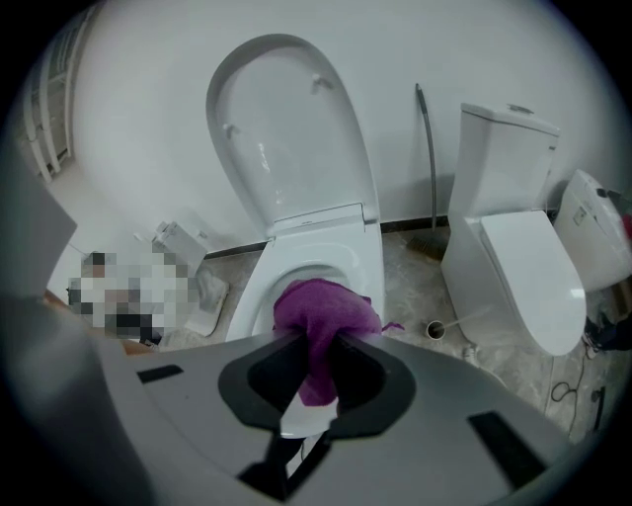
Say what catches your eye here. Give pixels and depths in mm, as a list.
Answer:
- purple cloth (321, 320): 90 mm
- brush holder (434, 329): 506 mm

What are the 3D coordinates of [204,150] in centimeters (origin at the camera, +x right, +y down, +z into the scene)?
(-67.4, -59.6, 65.8)

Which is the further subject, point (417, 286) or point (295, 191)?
point (417, 286)

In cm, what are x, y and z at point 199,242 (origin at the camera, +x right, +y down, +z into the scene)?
(-134.7, -10.0, 143.5)

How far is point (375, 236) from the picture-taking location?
1.275ft

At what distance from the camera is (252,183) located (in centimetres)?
43.7

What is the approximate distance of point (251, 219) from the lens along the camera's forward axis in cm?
47.8

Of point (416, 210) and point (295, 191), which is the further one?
point (416, 210)

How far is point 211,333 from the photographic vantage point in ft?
3.21

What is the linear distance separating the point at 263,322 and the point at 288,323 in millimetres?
331

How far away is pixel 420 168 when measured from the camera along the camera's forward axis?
601 mm

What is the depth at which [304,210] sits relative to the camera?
0.49 m

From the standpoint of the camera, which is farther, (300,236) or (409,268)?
(409,268)

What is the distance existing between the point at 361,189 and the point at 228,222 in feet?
3.77

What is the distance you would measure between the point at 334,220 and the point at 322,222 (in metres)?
0.04

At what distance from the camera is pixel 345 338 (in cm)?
8.0

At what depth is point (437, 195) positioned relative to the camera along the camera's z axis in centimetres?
68.7

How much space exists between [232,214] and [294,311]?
120.9cm
